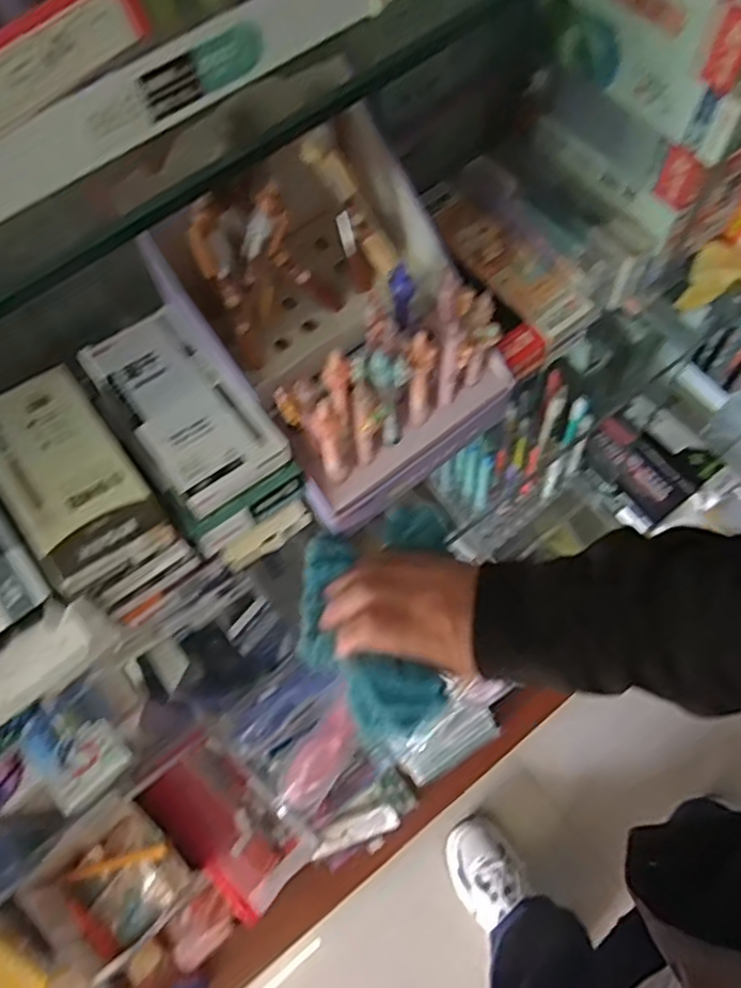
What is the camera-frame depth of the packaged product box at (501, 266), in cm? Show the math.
Edges: (435, 186), (586, 327)
True size parallel to the image plane ≈ 16.9 cm
Size in the image = √((586 − 435)² + (327 − 186)²) = 207 px
Focal length ≈ 700 px
Distance from the camera = focal length × true size ÷ size in the image = 700 × 16.9 ÷ 207 = 57.1 cm
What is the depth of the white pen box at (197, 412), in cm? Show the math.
Edges: (130, 326), (244, 492)
True size parallel to the image plane ≈ 13.2 cm
Size in the image = √((244 − 130)² + (492 − 326)²) = 201 px
Distance from the camera = focal length × true size ÷ size in the image = 700 × 13.2 ÷ 201 = 46.0 cm
